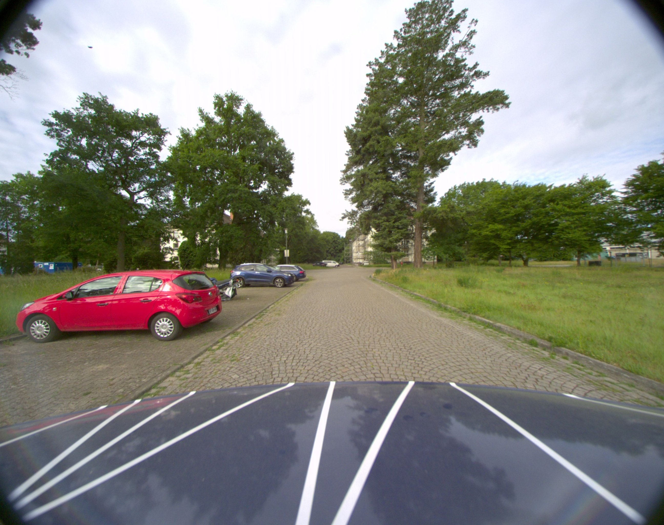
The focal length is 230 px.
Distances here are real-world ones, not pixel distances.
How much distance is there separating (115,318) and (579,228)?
125 feet

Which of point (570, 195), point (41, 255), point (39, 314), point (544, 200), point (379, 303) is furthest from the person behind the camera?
point (41, 255)

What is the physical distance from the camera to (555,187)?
90.1 feet

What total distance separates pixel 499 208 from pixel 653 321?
31.0 meters

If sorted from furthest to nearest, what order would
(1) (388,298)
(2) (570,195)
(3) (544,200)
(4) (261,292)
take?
(3) (544,200) → (2) (570,195) → (4) (261,292) → (1) (388,298)

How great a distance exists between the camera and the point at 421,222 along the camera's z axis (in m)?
26.0

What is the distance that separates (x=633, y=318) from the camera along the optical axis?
5.75m

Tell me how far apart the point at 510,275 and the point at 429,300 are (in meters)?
11.6

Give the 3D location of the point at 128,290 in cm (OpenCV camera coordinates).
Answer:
(-448, 56, 509)

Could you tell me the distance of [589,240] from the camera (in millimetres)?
24984

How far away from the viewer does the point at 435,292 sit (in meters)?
10.1

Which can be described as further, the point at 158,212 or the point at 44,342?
the point at 158,212

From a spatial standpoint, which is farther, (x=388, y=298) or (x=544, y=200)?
(x=544, y=200)

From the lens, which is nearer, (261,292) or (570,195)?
(261,292)

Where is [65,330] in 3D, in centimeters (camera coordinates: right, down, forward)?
(-544, 132, 474)

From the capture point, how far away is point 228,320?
7201mm

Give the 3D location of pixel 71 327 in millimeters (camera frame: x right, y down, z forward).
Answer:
(-5312, 1258, 4738)

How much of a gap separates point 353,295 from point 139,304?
8.07m

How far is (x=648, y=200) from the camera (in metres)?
19.5

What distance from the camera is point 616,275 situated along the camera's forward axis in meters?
14.5

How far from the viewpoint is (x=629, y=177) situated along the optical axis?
1927 cm

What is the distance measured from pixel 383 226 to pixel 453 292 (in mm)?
16956

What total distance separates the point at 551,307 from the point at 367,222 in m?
21.1
